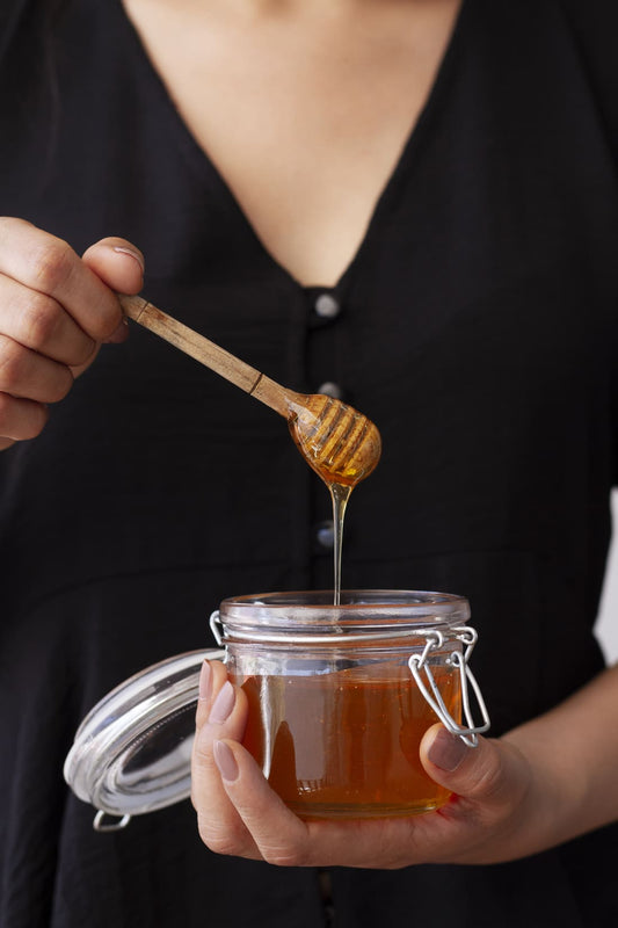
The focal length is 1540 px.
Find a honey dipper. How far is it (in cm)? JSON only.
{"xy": [304, 413], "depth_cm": 59.5}
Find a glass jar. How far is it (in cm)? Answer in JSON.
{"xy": [297, 705], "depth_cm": 56.1}
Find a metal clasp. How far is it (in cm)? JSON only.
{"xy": [464, 679], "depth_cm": 58.0}
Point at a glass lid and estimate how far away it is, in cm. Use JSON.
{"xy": [138, 742], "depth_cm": 62.9}
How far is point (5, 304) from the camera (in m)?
0.566
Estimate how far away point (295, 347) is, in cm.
71.6
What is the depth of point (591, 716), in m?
0.716
